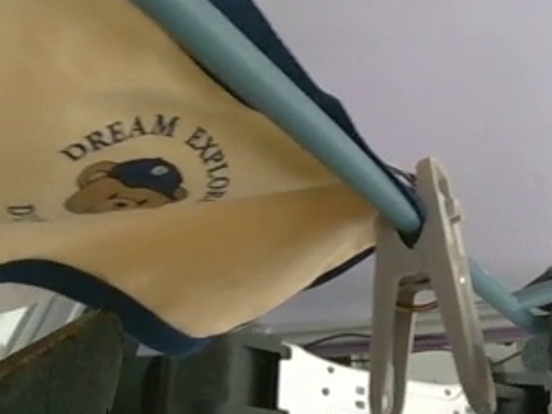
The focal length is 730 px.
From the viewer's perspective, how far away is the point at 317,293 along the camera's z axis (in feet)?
2.814

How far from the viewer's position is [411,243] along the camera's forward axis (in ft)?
0.502

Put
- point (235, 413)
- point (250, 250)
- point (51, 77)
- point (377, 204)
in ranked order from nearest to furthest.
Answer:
point (51, 77)
point (377, 204)
point (250, 250)
point (235, 413)

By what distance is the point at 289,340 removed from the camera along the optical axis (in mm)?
845

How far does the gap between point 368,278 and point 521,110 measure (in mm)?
271

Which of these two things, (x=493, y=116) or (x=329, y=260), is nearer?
(x=329, y=260)

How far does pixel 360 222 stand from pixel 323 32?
1.692ft

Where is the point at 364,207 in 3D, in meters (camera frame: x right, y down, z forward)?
(0.019, 0.000, 0.157)

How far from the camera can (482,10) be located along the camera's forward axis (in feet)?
1.989

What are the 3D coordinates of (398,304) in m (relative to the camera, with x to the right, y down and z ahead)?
(0.027, 0.022, 0.160)

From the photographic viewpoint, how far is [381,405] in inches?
7.01

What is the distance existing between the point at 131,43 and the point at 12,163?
31 mm

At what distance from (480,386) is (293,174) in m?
0.061

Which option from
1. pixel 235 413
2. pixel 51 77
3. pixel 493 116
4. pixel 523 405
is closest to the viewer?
pixel 51 77

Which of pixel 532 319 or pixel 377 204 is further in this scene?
pixel 532 319

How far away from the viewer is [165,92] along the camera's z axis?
12.1 cm

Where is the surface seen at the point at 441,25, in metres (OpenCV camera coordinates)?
(0.145, -0.160, 0.623)

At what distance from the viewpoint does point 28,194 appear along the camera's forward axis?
0.133 m

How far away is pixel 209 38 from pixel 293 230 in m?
0.066

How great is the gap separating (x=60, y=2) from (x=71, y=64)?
1.1cm

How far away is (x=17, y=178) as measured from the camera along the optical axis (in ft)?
0.425

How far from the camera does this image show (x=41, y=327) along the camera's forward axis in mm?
529

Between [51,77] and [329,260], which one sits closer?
[51,77]
